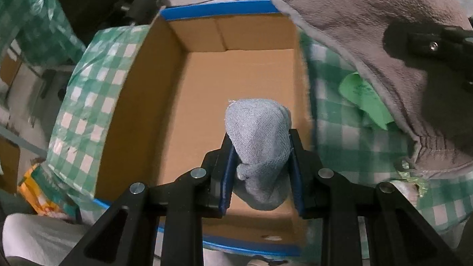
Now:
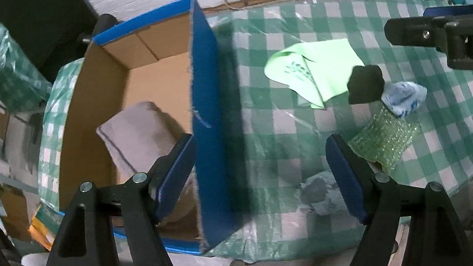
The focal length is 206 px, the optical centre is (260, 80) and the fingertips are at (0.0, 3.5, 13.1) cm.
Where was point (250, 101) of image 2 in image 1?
[325, 113]
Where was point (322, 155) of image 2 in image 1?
[375, 172]
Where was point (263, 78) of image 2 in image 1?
[337, 94]
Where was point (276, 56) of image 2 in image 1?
[350, 76]
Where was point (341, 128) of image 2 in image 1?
[391, 151]
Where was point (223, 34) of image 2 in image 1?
[302, 42]
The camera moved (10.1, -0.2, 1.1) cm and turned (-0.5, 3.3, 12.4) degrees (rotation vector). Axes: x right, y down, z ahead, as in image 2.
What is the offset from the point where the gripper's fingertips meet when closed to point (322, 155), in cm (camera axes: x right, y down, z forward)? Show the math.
Match in image 1: (375, 172)
Lens distortion: too large to triangulate
Depth ≈ 25.1 cm
Right of the camera ≈ 8.2 cm
Down from the camera ≈ 9.9 cm
Offset = (right, down, depth) - fingertips = (8.2, 9.9, 25.1) - (0.0, 3.5, 13.1) = (8.2, 6.4, 12.0) cm
If I closed now, would that point be between the fingertips? no
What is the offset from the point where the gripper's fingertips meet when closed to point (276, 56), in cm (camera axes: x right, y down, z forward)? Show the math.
Match in image 1: (350, 76)
Lens distortion: too large to triangulate
Depth ≈ 31.3 cm
Right of the camera = (x - centre x) × depth / focal length = (276 - 260) × 31.3 / 206 = 2.4 cm
Down from the camera = (y - centre y) × depth / focal length = (56 - 80) × 31.3 / 206 = -3.6 cm
Offset = (right, down, depth) - fingertips = (2.4, -3.6, 31.3) - (0.0, 3.5, 13.1) = (2.4, -7.1, 18.2) cm
If I closed now, would that point be between the fingertips? no
